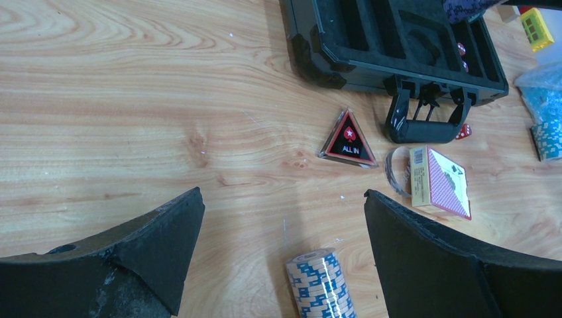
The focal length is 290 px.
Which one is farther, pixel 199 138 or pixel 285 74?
pixel 285 74

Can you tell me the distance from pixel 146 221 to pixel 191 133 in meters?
0.133

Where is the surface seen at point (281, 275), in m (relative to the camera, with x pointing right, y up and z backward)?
(-0.003, -0.089, -0.222)

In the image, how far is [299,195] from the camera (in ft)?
0.821

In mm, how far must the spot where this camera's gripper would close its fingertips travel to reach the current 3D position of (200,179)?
90

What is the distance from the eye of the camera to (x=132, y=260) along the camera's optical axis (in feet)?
0.262

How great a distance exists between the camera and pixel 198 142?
8.70 inches

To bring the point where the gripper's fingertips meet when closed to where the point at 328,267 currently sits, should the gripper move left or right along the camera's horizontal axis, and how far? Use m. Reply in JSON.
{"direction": "right", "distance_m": 0.031}

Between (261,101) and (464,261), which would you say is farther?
(261,101)

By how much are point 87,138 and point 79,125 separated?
0.40 inches

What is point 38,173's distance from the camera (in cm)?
16.9

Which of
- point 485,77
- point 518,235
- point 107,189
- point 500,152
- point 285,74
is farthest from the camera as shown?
point 500,152

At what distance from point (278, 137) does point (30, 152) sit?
171mm

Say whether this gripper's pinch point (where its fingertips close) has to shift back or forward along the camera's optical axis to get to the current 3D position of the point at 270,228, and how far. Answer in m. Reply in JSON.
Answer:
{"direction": "forward", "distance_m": 0.080}

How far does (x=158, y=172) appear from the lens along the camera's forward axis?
20.1cm

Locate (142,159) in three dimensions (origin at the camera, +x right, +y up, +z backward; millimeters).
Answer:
(-100, 1, -198)

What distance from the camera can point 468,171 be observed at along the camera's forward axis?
0.388 m

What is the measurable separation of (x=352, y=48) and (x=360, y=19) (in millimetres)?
28

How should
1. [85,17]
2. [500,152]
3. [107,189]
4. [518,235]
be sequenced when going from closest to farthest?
[107,189]
[85,17]
[518,235]
[500,152]

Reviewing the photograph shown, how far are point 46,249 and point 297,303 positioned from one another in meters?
0.161

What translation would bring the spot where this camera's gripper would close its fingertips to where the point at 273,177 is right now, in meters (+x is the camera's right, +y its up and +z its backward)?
(-0.009, 0.004, -0.094)

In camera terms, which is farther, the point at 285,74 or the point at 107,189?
the point at 285,74

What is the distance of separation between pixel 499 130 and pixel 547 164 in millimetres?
153

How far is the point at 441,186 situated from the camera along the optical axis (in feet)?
0.986

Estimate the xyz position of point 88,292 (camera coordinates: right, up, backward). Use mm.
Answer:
(-43, -29, -62)

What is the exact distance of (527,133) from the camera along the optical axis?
0.518 metres

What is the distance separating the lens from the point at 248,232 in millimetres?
220
